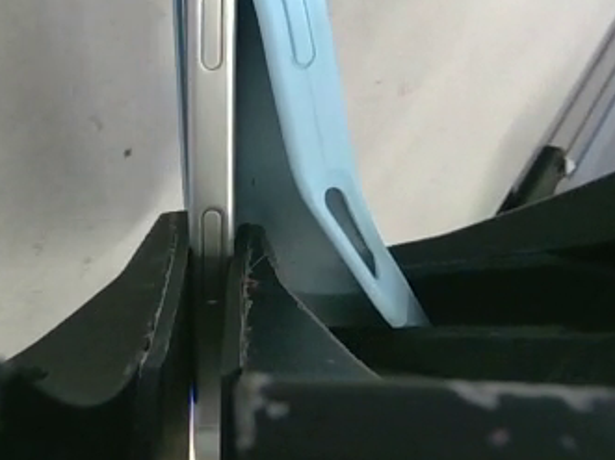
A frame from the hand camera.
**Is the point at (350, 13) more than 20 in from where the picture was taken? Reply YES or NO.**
NO

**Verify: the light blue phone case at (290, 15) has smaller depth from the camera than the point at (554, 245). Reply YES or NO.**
YES

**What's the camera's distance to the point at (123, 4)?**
The point at (123, 4) sits about 0.199 m away.

